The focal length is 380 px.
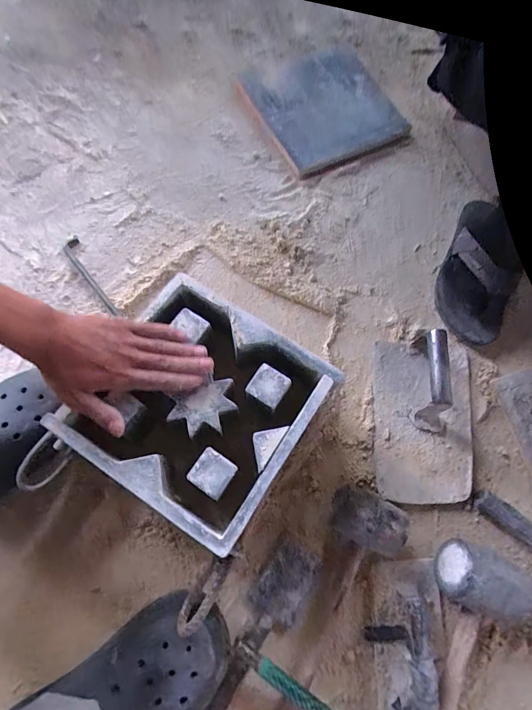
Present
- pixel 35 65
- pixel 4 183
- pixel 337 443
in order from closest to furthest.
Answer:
pixel 337 443, pixel 4 183, pixel 35 65

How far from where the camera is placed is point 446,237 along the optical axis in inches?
26.00

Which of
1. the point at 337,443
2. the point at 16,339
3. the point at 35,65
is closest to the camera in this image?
the point at 16,339

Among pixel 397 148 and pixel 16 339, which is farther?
pixel 397 148

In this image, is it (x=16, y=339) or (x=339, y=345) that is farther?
(x=339, y=345)

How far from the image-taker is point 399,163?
721mm

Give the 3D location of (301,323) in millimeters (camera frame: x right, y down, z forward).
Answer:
(56, -49, 594)

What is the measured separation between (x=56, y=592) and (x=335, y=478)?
1.213 feet

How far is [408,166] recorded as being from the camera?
28.41 inches

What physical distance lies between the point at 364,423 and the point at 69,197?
606 millimetres

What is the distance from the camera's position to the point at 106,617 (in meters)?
0.45

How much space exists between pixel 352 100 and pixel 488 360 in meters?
0.57

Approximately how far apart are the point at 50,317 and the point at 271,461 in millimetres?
261

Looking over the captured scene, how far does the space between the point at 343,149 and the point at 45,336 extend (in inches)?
24.32

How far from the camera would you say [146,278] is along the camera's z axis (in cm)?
59.8

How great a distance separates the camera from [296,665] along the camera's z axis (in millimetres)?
446

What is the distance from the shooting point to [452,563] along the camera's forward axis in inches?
17.30

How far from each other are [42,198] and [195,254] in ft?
0.90

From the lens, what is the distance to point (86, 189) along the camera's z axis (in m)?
0.65

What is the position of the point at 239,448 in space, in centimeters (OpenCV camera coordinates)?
(-3.7, 12.9, 51.7)

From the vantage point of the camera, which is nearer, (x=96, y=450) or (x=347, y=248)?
(x=96, y=450)

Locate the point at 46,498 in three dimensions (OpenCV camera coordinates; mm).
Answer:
(-276, 180, 473)

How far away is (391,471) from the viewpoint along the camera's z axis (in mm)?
517
